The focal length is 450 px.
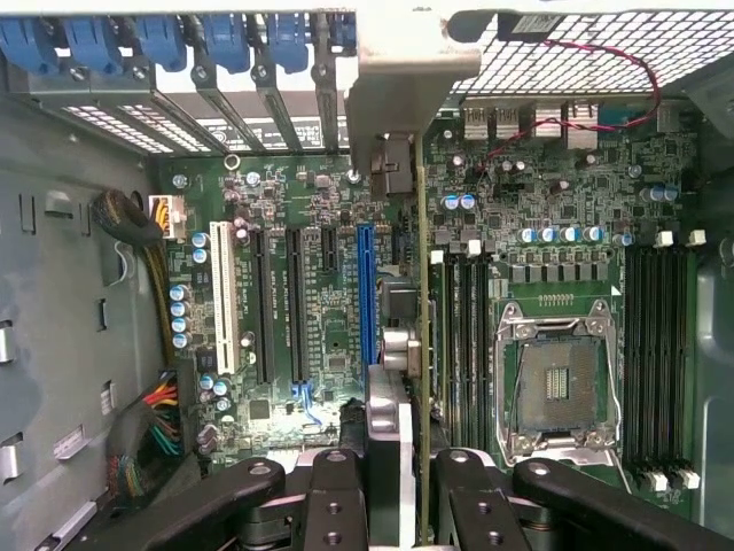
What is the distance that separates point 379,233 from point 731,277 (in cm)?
20.5

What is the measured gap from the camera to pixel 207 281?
0.855 ft

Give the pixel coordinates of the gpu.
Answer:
(420, 264)

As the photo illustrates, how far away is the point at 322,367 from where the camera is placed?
10.64 inches

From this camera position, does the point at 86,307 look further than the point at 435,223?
No

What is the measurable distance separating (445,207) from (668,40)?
12.6 cm

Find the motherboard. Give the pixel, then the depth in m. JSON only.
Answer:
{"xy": [298, 195], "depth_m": 0.263}

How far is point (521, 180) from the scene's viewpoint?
26.9cm

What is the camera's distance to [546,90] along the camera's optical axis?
0.224 metres

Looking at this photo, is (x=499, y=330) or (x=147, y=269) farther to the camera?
(x=499, y=330)

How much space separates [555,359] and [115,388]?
24.4 centimetres

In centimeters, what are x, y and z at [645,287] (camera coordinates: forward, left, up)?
(27.4, -17.1, -0.4)

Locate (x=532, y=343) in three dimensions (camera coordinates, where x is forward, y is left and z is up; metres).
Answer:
(0.274, -0.101, -0.038)

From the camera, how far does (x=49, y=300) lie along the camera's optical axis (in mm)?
170

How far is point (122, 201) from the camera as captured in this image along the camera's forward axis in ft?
0.680

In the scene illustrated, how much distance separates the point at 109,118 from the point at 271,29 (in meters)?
0.084

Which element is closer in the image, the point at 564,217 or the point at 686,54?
the point at 686,54

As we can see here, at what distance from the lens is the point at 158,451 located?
0.776ft

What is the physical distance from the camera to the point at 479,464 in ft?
0.341
